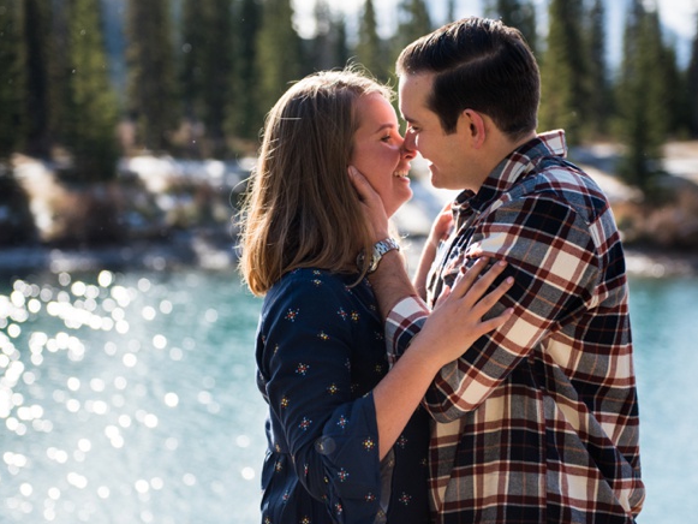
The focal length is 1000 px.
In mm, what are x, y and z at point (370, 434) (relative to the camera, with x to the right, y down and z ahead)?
(43, 340, 1980)

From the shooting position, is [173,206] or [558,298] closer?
[558,298]

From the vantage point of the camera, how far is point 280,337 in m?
2.06

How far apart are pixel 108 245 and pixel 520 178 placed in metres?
24.5

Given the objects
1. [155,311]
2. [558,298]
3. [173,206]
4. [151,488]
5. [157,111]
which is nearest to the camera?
[558,298]

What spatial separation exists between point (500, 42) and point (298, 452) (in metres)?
0.95

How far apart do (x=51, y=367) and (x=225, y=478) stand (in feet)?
18.8

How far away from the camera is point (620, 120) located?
101 ft

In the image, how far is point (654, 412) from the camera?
13.6 m

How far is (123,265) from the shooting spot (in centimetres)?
2451

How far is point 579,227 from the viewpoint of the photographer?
201 cm

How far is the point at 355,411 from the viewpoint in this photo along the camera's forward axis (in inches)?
78.4

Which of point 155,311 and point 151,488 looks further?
point 155,311

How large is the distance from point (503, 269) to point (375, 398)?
1.21ft

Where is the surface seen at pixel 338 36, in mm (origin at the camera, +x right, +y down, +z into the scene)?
(-421, -8771, 38819)

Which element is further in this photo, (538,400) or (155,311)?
(155,311)

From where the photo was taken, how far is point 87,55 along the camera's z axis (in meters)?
32.0

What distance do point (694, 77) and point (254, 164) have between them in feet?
134

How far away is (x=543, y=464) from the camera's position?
2133 mm

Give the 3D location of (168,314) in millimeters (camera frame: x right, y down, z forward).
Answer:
(-3437, 996, 19156)

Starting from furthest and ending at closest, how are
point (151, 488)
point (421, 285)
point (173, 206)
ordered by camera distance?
point (173, 206)
point (151, 488)
point (421, 285)

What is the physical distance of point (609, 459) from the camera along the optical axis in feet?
7.07

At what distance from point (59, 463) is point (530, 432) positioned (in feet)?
34.9
